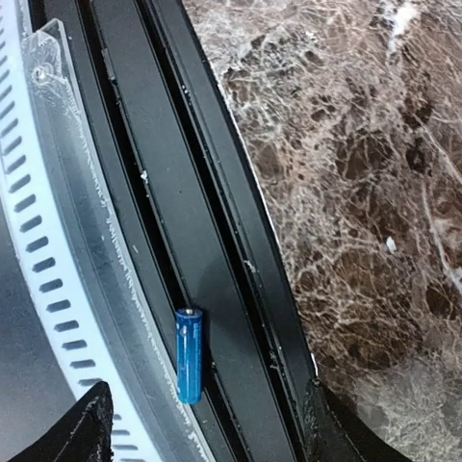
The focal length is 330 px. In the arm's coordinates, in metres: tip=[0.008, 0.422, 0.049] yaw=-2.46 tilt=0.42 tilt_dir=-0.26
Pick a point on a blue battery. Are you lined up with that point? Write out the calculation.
Blue battery: pixel (189, 317)
Going straight down, the gripper lands at: (231, 348)
Error right in the image ≈ -0.016 m
Error up in the image ≈ 0.015 m
Image right, in the arm's axes = (cos(yaw), sin(yaw)) = (cos(-2.46), sin(-2.46)) = (-0.777, -0.630)
Image up, in the arm's axes = (-sin(yaw), cos(yaw)) = (0.630, -0.777)
Move = error right × image right + error up × image up = -0.016 × (-0.777, -0.630) + 0.015 × (0.630, -0.777) = (0.022, -0.002) m
Goal = tip + move = (0.008, 0.422) + (0.022, -0.002) = (0.030, 0.420) m
Length of the move = √(0.022² + (-0.002)²) = 0.022 m
Lined up (within 0.02 m)? 0.022 ≥ 0.02, so no
